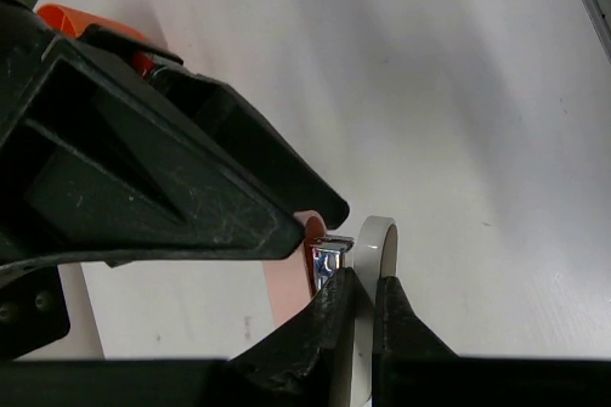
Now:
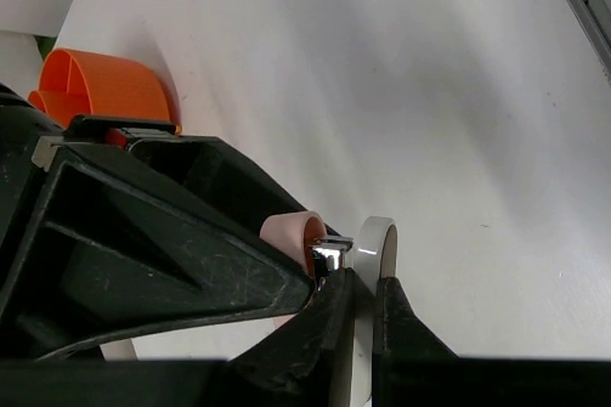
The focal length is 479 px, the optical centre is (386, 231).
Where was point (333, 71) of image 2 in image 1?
[342, 59]
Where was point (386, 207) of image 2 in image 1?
[384, 202]
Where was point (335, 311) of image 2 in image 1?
on the gripper
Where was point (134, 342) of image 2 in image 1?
[101, 319]
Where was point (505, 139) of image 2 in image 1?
[513, 141]
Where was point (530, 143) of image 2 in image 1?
[537, 148]
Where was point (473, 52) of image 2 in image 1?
[487, 54]
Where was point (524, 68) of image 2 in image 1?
[537, 74]
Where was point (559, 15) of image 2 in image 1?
[576, 26]
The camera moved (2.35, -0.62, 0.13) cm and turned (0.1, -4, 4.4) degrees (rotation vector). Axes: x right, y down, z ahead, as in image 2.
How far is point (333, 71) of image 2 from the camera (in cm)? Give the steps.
Match in image 1: (342, 59)
Lens distortion: small
Without the rotation = (342, 59) rotated by (-0.1, 4, -4.4) degrees = (363, 63)
Disparity in x = 363 - 333 = 30 px
Pixels from centre = 363 - 386 = -23 px
Depth = (focal length × move right - pixels from centre × move ahead) / disparity = (479 × 2.35 - (-23) × 0.13) / 30 = (1125.65 - (-2.99)) / 30 = 1128.64 / 30 = 37.6 cm
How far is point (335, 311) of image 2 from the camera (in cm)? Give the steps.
Match in image 1: it moves with the camera, so can't triangulate
Estimated depth ≈ 10.8 cm
